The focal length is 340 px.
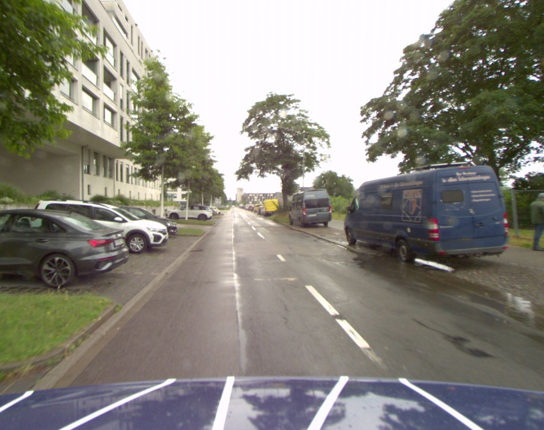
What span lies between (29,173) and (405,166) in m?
29.1

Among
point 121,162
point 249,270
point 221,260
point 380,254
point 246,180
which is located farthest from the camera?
point 121,162

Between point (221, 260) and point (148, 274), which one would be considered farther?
point (221, 260)

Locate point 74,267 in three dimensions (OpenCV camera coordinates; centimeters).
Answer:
(-361, 95, 569)

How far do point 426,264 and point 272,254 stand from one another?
4.73m

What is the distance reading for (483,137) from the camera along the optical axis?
19.1 m

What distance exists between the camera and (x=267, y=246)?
45.2 feet

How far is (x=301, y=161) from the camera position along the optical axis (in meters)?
33.9

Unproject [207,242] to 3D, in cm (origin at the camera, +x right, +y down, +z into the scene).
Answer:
(-320, 133, 1574)

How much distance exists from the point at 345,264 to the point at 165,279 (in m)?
5.59

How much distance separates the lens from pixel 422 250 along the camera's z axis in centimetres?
941

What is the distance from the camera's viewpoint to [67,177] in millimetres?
26462

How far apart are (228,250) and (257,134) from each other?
21737 mm

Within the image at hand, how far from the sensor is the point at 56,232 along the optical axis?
18.9 ft

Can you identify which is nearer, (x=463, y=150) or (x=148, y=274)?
(x=148, y=274)

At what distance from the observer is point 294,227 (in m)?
27.8

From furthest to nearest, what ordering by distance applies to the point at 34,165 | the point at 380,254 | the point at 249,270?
the point at 34,165 → the point at 380,254 → the point at 249,270

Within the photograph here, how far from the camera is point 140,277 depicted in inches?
305

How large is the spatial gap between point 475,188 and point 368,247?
14.7 ft

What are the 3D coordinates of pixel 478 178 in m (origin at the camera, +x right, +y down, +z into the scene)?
(4.97, -0.91, 8.97)

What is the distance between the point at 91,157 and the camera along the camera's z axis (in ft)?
94.6

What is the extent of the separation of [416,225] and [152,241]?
25.4ft
